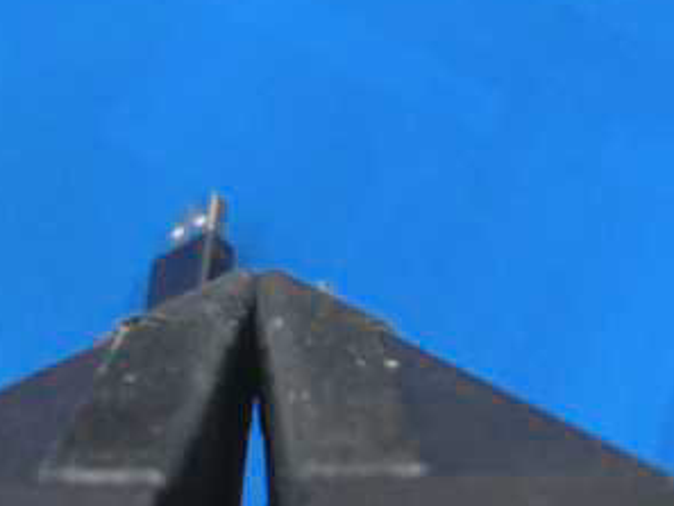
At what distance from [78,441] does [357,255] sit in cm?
20.9

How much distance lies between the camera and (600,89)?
35.1 centimetres

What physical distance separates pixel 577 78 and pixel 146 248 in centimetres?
12.1

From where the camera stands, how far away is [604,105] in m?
0.348

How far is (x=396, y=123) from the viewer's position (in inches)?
12.85

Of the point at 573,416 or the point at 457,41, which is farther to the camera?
the point at 457,41

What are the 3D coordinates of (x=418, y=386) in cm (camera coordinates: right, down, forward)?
(0.6, 1.0, 10.8)

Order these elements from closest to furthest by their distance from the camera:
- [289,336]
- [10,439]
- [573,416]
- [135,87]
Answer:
[10,439], [289,336], [573,416], [135,87]

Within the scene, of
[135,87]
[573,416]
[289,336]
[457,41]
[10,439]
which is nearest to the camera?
[10,439]

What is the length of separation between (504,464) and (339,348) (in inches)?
1.32

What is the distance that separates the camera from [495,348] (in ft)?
0.961

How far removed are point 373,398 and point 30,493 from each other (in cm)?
3.1

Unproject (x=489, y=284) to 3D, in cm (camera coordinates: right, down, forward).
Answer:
(3.1, 0.6, 30.3)

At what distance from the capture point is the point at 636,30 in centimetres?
36.9

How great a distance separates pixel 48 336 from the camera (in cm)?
26.8

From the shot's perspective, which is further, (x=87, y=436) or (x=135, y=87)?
(x=135, y=87)

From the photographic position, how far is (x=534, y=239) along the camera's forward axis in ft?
1.032

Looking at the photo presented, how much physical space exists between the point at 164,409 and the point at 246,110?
0.721 feet

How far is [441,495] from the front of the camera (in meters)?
0.081

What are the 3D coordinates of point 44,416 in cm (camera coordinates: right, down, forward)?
(-2.0, 1.1, 9.8)

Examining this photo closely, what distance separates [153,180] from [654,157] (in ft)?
0.386

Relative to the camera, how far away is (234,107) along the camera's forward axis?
1.040 ft

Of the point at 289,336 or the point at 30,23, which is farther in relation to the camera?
the point at 30,23
